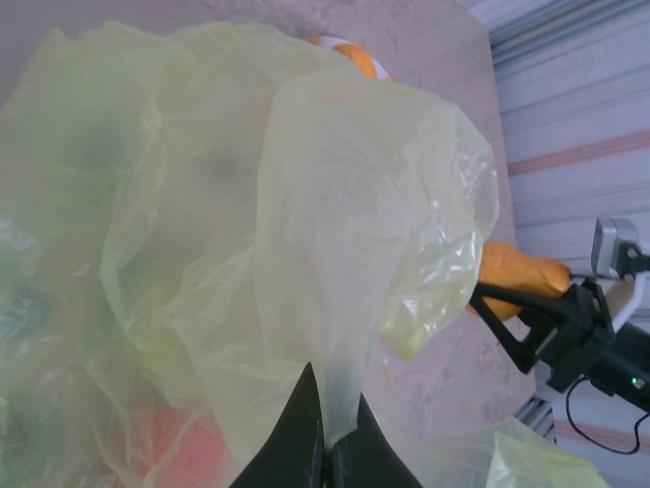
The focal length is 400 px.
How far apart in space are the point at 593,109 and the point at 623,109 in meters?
0.04

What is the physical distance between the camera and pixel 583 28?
27.69 inches

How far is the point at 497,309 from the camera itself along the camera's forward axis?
0.33 m

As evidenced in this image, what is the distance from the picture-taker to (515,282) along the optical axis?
12.81 inches

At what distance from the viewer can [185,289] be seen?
26.4 centimetres

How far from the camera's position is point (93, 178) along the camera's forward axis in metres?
0.24

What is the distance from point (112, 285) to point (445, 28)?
2.059ft

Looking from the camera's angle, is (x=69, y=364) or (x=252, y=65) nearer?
(x=69, y=364)

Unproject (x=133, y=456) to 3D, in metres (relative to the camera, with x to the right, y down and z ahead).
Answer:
(-0.113, 0.130, 0.237)

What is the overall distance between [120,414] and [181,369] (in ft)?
0.14

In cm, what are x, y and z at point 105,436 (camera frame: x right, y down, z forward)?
(-12.7, 11.5, 23.1)

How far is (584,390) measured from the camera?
2.448 feet

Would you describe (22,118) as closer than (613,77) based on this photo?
Yes

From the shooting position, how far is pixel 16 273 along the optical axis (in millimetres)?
214

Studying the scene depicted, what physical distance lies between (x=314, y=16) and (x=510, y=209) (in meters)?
0.53

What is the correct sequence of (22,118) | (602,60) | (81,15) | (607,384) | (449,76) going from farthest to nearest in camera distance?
(602,60)
(449,76)
(607,384)
(81,15)
(22,118)

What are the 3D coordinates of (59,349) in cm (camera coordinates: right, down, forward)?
(-14.9, 6.1, 22.3)

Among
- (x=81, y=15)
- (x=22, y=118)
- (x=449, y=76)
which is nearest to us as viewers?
(x=22, y=118)

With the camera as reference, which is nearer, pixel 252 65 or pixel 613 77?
pixel 252 65

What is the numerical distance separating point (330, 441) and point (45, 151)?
0.815ft

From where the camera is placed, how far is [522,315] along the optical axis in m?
0.33

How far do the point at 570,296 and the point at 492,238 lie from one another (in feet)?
1.23

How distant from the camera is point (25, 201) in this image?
0.22 meters
